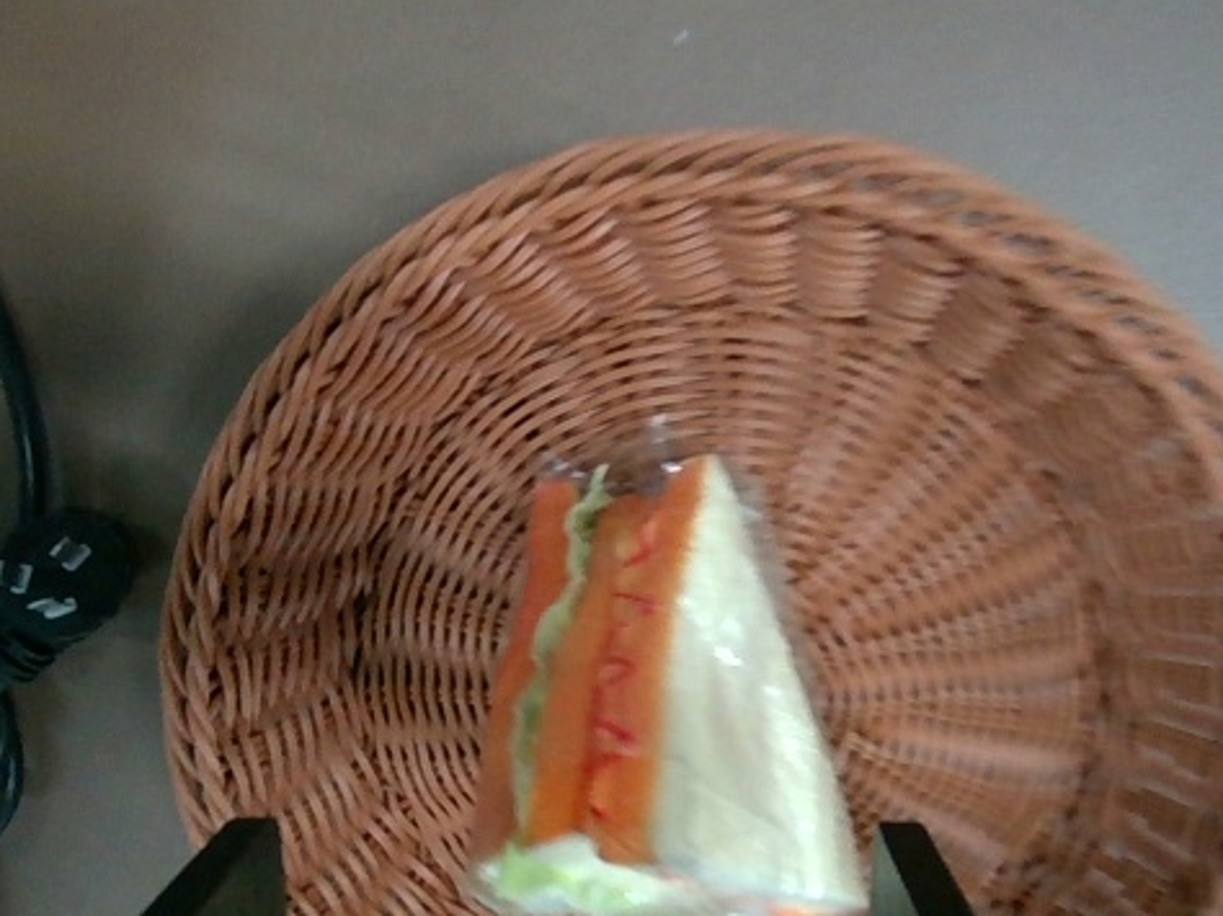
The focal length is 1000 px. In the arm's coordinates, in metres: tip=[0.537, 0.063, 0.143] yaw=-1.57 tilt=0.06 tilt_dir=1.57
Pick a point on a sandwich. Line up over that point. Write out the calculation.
Sandwich: at (666, 697)
Where the gripper would land: (599, 785)
Offset right in the image ≈ 0.011 m
Offset up in the image ≈ 0.010 m
Image right, in the arm's axes = (cos(yaw), sin(yaw)) = (cos(-1.57), sin(-1.57)) = (0.001, -1.000)
Image up, in the arm's axes = (-sin(yaw), cos(yaw)) = (1.000, 0.001)
Move = offset right · image right + offset up · image up = 0.011 · (0.001, -1.000) + 0.010 · (1.000, 0.001) = (0.010, -0.011) m
Target = tip + move = (0.537, 0.063) + (0.010, -0.011) = (0.547, 0.052) m
Length of the move = √(0.010² + (-0.011)²) = 0.015 m
Lined up to begin with (within 0.02 m)? 0.015 < 0.02, so yes
